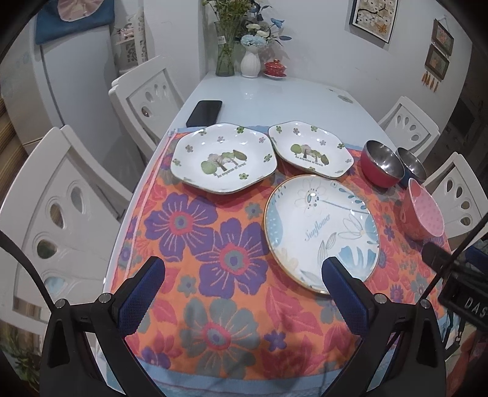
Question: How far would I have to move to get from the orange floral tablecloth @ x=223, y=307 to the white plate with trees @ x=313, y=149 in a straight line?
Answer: Approx. 37.0cm

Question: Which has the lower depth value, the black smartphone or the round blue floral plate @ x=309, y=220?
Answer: The round blue floral plate

